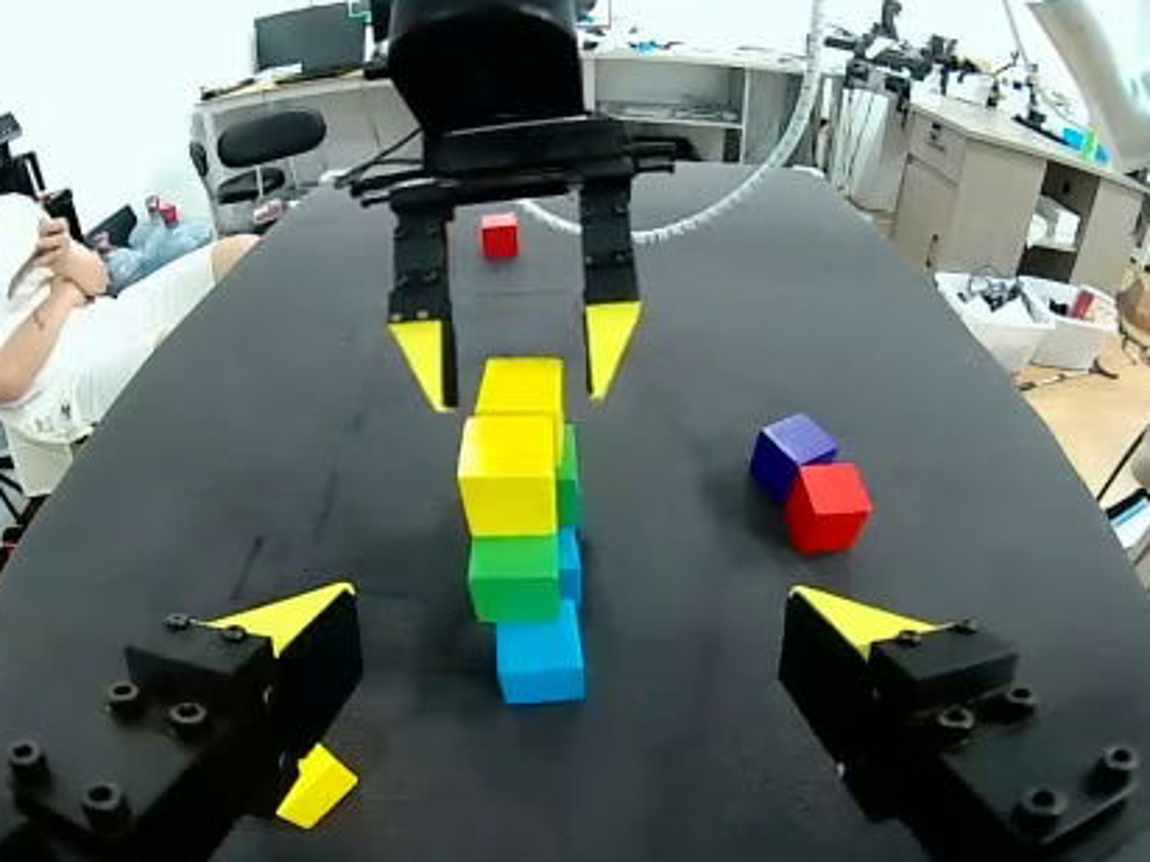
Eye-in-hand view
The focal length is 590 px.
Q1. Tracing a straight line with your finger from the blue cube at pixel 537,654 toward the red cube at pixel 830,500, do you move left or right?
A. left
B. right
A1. B

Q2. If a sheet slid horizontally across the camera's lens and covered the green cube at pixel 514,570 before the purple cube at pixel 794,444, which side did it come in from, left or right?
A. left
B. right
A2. A

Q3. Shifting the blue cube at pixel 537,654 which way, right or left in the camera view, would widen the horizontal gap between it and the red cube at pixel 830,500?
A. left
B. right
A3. A

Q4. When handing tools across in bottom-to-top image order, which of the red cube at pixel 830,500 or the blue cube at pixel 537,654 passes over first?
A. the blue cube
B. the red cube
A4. A

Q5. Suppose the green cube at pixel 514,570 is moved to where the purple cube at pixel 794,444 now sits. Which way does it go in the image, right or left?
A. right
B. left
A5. A

